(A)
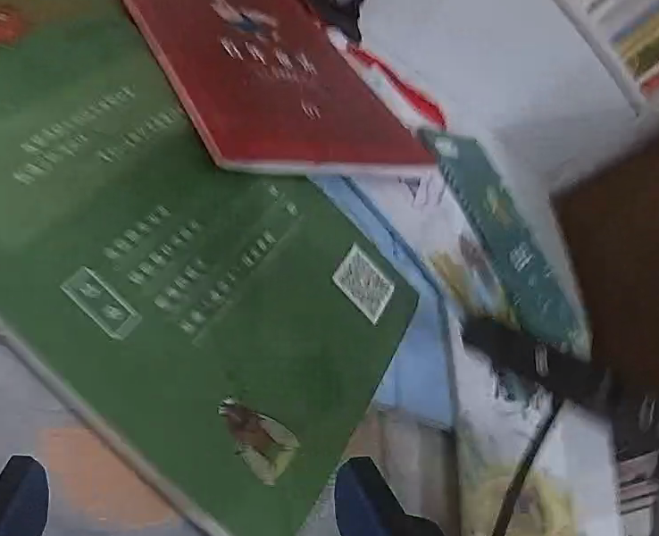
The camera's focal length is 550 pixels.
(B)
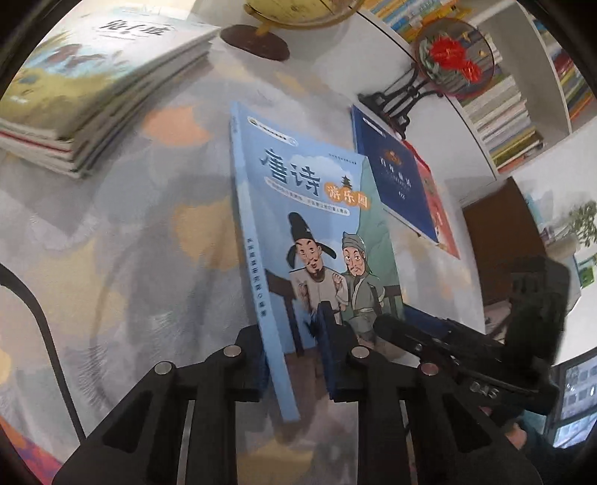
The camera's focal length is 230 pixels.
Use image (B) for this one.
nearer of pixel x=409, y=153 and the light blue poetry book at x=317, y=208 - The light blue poetry book at x=317, y=208
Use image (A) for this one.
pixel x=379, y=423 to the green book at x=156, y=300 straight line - 0.124 metres
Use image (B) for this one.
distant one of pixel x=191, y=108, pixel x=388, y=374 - Pixel x=191, y=108
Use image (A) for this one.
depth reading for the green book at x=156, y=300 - 0.182 metres
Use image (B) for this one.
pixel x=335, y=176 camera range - 0.203 metres
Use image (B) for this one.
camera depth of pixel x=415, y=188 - 0.326 metres
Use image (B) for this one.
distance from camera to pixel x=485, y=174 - 0.518 metres
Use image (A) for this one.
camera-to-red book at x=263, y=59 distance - 0.300 metres
